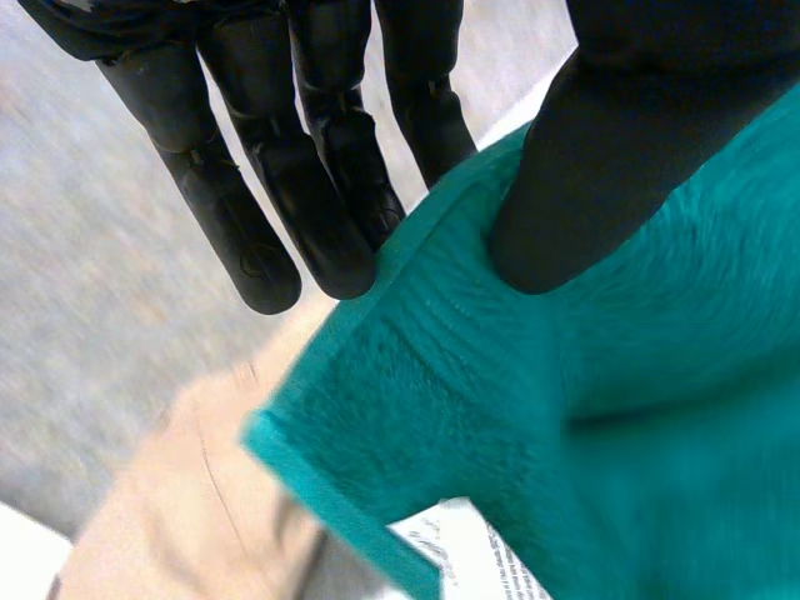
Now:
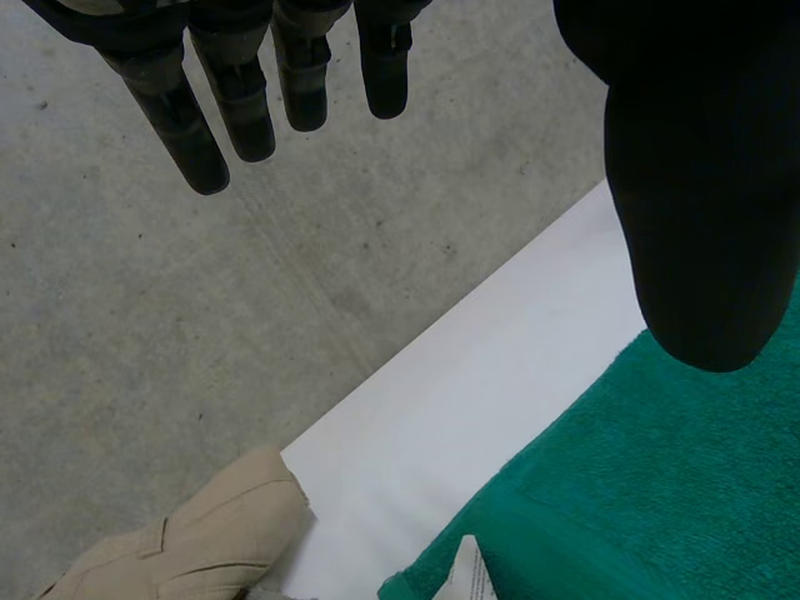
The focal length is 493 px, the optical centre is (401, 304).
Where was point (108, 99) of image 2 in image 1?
out of view
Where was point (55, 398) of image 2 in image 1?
[100, 269]
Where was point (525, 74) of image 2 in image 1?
out of view
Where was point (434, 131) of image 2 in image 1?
out of view
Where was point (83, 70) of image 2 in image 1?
out of view
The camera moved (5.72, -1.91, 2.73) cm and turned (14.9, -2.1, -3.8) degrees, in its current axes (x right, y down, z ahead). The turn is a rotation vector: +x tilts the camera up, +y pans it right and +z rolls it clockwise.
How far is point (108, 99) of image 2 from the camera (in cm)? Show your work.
Match in image 1: out of view, so can't triangulate
Estimated depth ≈ 57.0 cm
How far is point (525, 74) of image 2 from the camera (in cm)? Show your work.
Match in image 1: out of view, so can't triangulate
Estimated depth ≈ 83.8 cm
